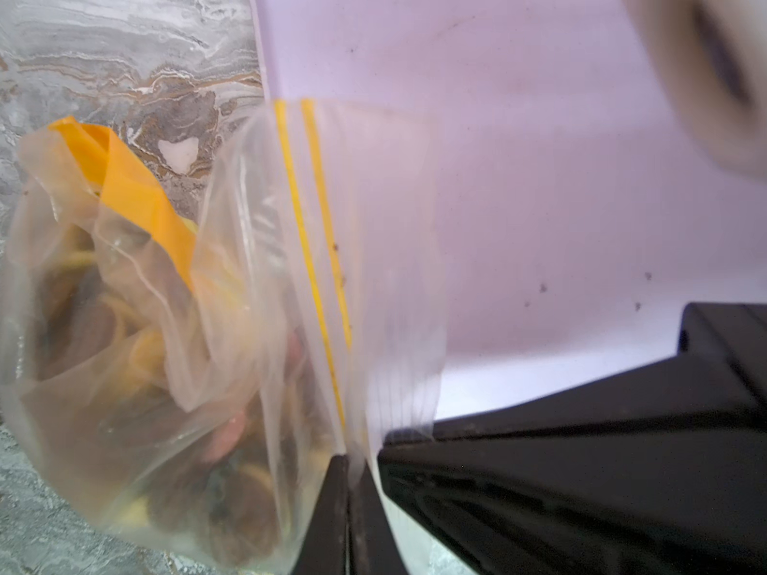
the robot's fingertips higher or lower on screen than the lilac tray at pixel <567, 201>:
lower
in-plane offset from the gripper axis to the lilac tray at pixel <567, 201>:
right by 11 centimeters; up by 5 centimeters
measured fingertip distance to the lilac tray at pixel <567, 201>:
15 centimeters
